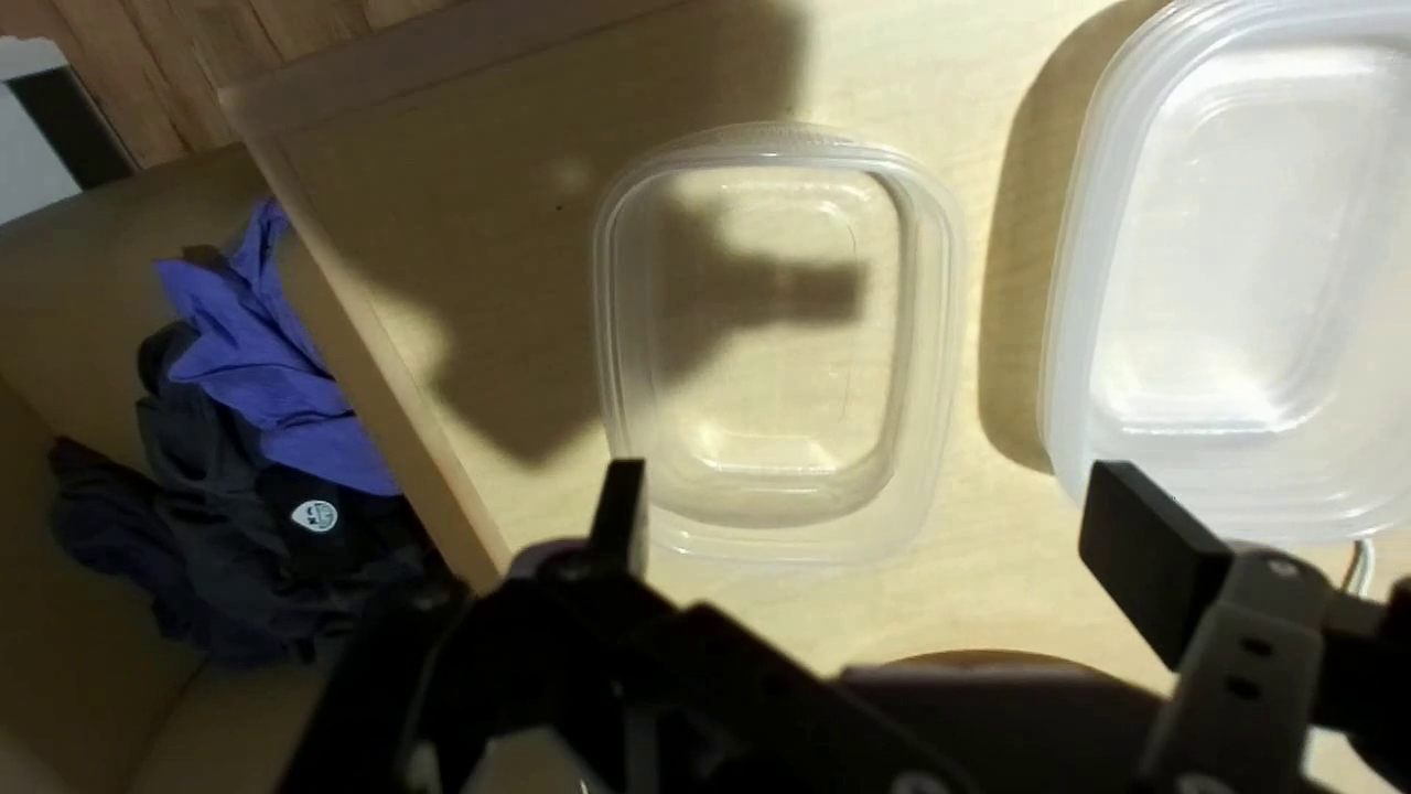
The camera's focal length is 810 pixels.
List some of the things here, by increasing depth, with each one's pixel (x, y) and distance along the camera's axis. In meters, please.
1. clear plastic container: [1229, 321]; 0.366 m
2. clear plastic container: [779, 307]; 0.389 m
3. purple cloth: [252, 355]; 0.630 m
4. black cloth: [288, 554]; 0.718 m
5. black cloth: [104, 515]; 0.817 m

